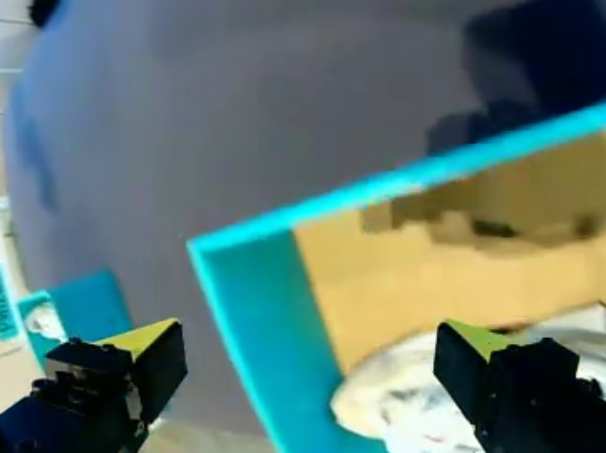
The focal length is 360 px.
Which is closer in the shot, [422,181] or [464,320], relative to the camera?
[422,181]

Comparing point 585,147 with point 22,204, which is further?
point 22,204

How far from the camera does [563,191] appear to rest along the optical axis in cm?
24.3

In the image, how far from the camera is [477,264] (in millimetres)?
294

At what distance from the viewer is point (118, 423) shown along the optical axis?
0.218ft

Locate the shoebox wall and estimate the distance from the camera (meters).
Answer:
(267, 353), 0.290 meters

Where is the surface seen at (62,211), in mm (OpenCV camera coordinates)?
(-534, -20, 657)

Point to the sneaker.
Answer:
(407, 410)

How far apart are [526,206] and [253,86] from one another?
303mm

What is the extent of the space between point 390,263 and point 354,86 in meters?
0.173

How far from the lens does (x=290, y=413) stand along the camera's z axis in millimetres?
291

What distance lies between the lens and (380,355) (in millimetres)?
339

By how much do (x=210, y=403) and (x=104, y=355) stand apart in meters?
0.541

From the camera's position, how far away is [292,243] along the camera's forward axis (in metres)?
0.367

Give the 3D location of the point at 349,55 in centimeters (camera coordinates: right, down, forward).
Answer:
(4.4, -16.3, 30.9)

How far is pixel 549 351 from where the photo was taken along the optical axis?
0.071 m

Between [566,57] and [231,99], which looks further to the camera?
[231,99]

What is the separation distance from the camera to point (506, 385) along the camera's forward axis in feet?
0.216

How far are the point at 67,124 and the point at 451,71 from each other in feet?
2.286
